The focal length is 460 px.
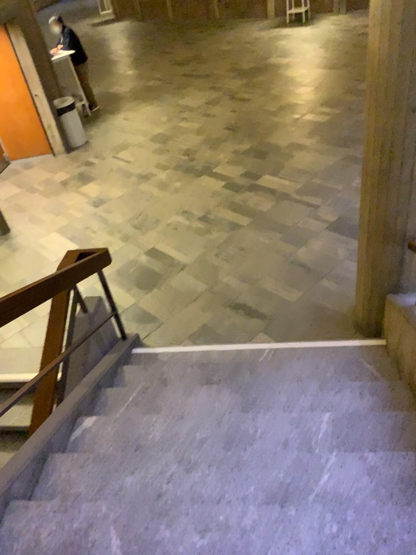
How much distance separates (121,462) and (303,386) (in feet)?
3.99

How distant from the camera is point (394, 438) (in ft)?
7.50

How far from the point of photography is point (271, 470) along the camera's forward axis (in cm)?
209

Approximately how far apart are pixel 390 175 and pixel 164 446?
77.7 inches

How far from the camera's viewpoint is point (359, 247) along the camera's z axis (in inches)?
121

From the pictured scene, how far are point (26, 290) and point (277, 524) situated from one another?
1631 mm

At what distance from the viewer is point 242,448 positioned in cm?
227

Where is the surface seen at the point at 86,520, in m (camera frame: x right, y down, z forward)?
(-0.50, 1.02, 1.90)

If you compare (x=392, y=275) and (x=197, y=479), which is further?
(x=392, y=275)

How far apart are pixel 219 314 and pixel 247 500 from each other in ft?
7.38

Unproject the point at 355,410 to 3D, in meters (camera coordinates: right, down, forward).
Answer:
(0.82, 0.77, 2.56)

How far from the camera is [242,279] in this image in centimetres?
443

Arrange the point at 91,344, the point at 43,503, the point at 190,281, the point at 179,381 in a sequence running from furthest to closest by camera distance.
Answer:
the point at 190,281 > the point at 91,344 > the point at 179,381 > the point at 43,503

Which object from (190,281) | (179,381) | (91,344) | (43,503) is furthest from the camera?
(190,281)

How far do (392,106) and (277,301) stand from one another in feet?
6.67

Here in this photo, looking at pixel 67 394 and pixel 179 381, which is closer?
pixel 67 394

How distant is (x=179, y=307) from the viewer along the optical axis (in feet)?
13.9

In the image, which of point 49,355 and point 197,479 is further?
point 49,355

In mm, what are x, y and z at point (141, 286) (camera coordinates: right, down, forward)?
(-654, 144, 4555)

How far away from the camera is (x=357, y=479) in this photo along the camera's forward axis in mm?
2006

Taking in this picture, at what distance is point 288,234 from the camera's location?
16.2 ft

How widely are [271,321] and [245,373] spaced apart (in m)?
0.85

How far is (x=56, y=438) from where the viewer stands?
2477 mm
